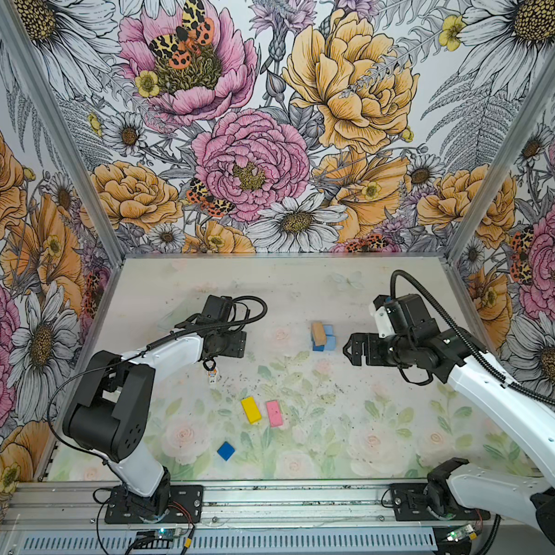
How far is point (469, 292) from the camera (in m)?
1.195
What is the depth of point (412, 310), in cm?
60.4
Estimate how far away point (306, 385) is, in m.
0.939
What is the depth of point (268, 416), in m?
0.871
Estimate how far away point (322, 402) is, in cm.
90.7
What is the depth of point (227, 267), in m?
1.236
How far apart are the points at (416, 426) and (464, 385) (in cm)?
40.7
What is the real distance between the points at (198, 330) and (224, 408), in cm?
29.8
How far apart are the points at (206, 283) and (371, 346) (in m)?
0.625
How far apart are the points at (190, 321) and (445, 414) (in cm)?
67.3
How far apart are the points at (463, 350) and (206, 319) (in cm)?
48.7
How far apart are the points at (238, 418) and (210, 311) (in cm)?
30.3
